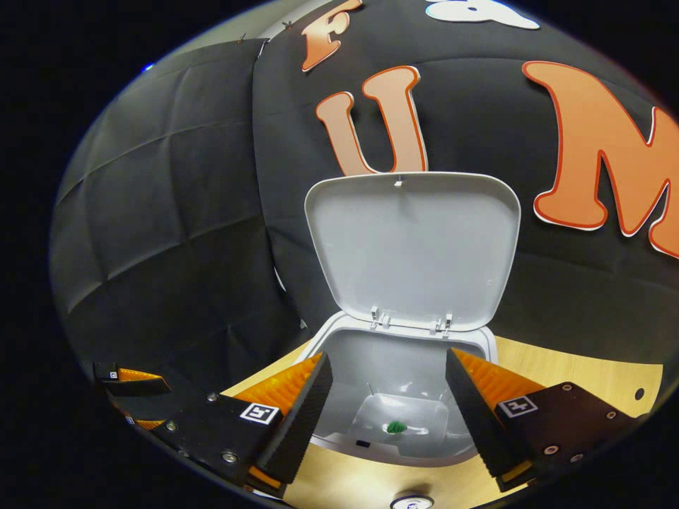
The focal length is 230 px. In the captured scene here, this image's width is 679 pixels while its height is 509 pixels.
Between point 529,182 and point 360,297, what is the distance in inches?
12.19

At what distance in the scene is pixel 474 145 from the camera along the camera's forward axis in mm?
263

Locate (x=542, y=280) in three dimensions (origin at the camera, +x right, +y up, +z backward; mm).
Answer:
(346, -49, -275)

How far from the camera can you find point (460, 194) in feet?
0.520

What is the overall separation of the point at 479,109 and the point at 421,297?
325mm

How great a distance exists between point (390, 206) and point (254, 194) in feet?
2.284

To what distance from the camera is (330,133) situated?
1.580ft

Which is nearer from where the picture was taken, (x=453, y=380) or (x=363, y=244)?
(x=453, y=380)

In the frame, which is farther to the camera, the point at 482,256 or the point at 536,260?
the point at 536,260

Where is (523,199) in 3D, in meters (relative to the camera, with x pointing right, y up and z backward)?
(0.270, 0.100, -0.248)

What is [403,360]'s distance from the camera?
0.294 metres

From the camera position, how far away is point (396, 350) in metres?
0.289

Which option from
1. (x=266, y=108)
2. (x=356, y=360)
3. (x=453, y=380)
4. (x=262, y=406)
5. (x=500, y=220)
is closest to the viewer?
(x=262, y=406)

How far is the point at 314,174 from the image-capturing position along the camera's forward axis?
1.891ft

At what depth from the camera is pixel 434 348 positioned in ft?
0.831

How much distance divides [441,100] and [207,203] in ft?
2.365

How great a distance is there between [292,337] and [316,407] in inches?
36.15

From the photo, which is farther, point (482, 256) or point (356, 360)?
point (356, 360)

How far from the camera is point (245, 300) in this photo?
0.788m

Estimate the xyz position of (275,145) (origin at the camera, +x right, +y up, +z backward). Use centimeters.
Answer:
(-21.9, 38.9, -63.3)

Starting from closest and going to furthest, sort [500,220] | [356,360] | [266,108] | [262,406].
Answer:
[262,406], [500,220], [356,360], [266,108]

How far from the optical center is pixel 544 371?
275mm

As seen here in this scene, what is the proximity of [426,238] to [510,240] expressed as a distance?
0.078 metres
